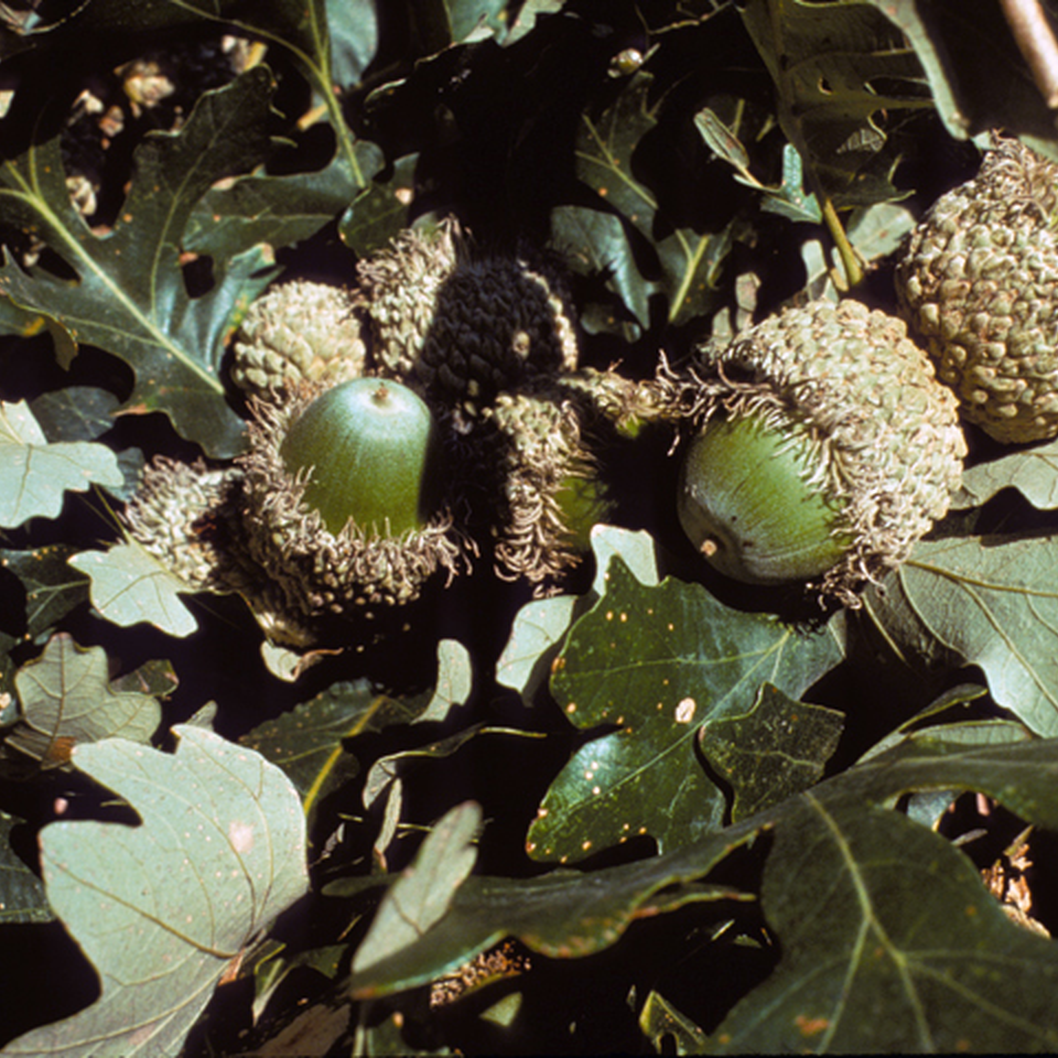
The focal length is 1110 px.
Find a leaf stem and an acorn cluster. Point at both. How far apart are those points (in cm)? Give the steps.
Leaf stem: at (840, 245), depth ≈ 15.6 cm
Acorn cluster: at (752, 415), depth ≈ 14.1 cm
Gap in the image plane ≈ 2.9 cm
Depth gap = 15.6 - 14.1 = 1.5 cm
Distance = sqrt(gap in the image plane^2 + depth gap^2) = sqrt(2.9^2 + 1.5^2) = 3.3 cm
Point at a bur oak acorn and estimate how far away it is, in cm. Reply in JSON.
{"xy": [1045, 289], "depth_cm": 13.8}
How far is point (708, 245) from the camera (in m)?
0.170
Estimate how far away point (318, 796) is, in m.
0.154
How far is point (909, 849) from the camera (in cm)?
11.3
